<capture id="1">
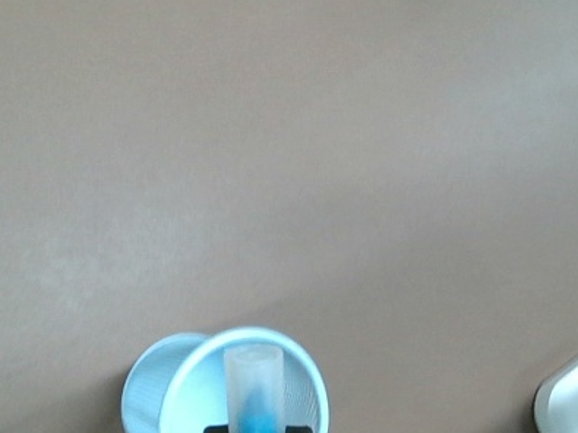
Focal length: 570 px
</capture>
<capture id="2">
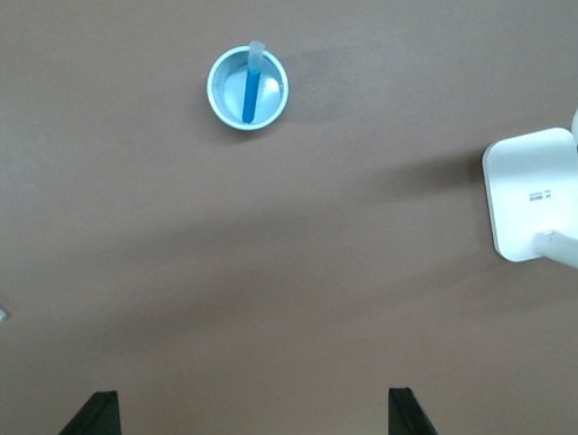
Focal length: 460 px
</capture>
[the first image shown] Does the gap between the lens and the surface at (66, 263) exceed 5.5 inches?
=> yes
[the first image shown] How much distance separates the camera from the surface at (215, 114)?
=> 15.8 inches
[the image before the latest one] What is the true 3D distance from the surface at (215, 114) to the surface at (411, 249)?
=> 7.4 inches
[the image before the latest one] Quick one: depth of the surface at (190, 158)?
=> 15.3 inches
